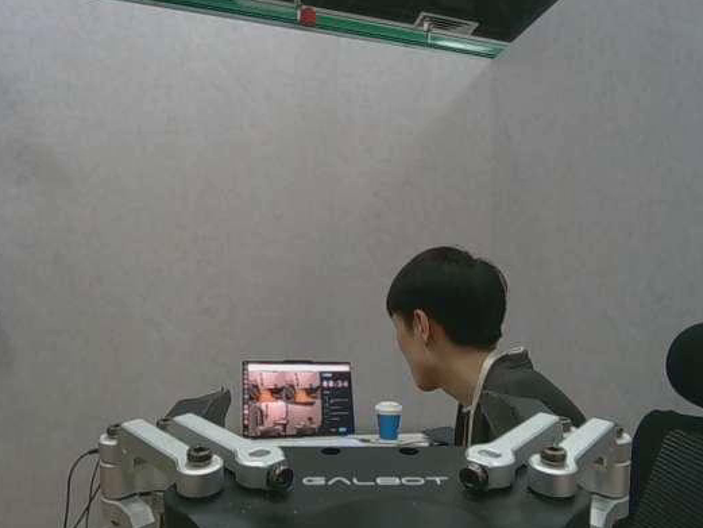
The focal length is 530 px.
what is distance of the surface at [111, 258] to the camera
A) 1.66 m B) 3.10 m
A
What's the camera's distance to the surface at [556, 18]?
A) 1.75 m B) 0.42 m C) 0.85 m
A
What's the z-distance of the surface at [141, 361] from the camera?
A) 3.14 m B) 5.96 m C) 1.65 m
C
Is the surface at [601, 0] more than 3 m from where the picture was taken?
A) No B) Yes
A
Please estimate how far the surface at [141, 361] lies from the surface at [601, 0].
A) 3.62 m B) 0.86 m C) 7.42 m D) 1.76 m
D
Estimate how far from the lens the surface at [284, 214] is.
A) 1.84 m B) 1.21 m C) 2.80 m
A
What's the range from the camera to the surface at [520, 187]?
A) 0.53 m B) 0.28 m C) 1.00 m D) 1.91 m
D
